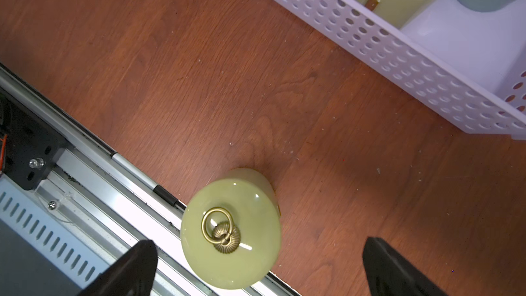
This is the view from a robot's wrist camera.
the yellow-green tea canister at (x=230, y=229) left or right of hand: Left
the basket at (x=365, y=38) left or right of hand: Right
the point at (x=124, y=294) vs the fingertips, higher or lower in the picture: Lower
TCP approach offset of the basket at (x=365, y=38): 163mm
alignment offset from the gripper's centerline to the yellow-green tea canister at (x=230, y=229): 23mm to the left, 42mm down
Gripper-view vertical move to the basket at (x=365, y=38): Up
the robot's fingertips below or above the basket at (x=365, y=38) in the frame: Below
